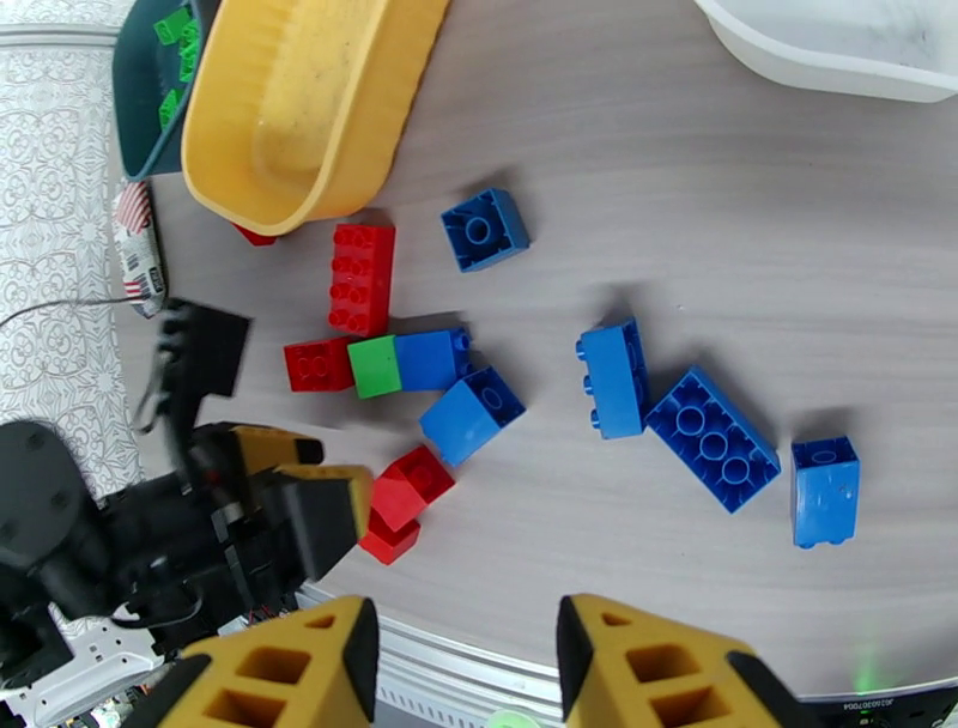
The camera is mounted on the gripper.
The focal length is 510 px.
Would it be correct to say the blue lego seen at 826,475 sits farther from the lens than the green brick seen at 374,362?
[A] no [B] yes
A
Moving the blue lego seen at 826,475 the least distance sideways to touch a side border, which border, left or right, would it touch?
[A] left [B] right
B
Should someone behind the camera, looking the same way, grab the blue lego seen at 826,475 with their left or right hand to avoid reaching across their body?
[A] right [B] left
A
In a depth image where larger numbers mean farther from the camera, which would have the larger value, the blue lego seen at 826,475 or the square blue brick seen at 480,405?
[A] the square blue brick [B] the blue lego
A
